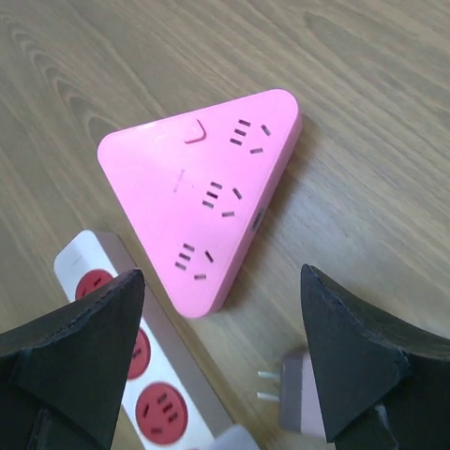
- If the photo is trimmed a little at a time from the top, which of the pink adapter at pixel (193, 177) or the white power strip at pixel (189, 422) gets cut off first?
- the pink adapter
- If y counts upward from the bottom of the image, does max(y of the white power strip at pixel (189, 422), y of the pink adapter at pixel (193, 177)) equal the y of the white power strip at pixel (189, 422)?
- no
